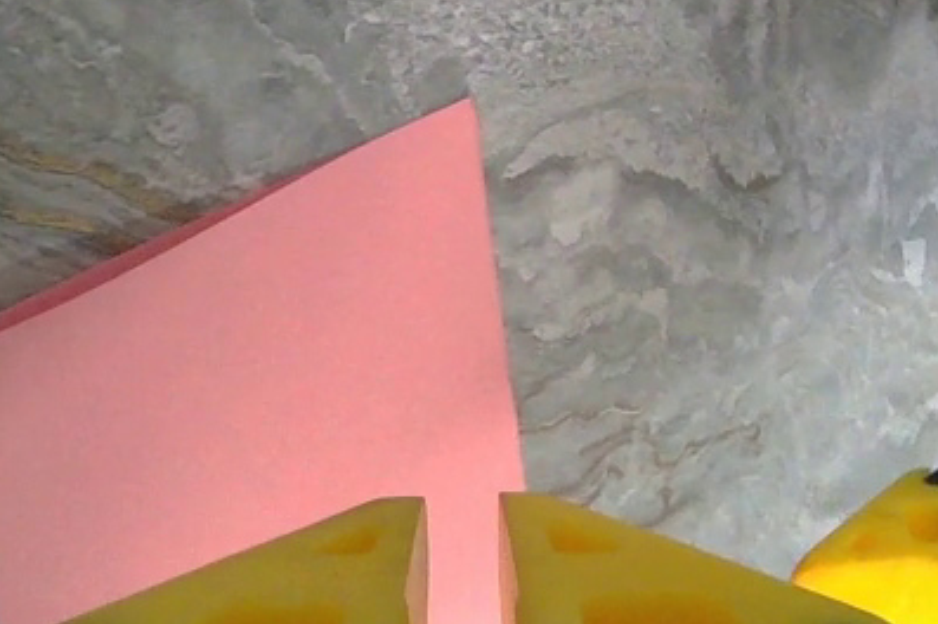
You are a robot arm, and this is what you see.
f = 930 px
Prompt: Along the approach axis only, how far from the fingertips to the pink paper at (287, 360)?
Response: approximately 49 millimeters

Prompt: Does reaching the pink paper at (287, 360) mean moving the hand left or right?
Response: left

